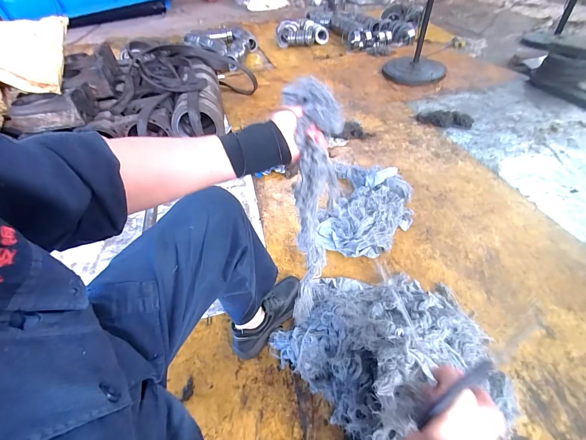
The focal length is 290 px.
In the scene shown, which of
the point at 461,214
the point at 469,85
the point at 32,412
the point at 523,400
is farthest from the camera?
the point at 469,85

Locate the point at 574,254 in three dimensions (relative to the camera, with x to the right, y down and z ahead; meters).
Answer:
(0.883, 0.107, 0.906)

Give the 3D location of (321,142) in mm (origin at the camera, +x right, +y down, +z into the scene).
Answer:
(43, -116, 436)

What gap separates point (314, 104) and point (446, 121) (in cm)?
129.9

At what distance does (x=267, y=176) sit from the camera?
4.411ft

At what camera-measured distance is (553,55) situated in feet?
5.258

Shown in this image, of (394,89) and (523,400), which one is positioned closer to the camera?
(523,400)

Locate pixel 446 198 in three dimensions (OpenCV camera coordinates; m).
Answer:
(0.597, -0.084, 1.127)

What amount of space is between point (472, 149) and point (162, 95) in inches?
57.03

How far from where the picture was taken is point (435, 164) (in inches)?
50.37

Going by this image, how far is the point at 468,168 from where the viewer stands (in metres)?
1.222

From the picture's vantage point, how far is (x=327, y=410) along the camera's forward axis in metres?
0.680

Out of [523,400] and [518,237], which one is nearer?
[523,400]

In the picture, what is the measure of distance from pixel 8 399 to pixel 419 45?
2.251 metres

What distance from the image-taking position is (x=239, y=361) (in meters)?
0.784

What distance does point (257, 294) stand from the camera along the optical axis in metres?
0.717

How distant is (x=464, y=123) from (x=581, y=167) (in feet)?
1.599

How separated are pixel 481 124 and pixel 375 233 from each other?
3.078 ft

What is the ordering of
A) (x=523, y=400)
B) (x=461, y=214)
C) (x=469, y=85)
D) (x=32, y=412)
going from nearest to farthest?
(x=32, y=412) < (x=523, y=400) < (x=461, y=214) < (x=469, y=85)

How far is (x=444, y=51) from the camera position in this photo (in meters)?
2.141

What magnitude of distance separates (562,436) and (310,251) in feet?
2.369

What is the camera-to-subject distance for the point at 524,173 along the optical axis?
45.99 inches

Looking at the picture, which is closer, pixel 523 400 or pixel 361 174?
pixel 523 400
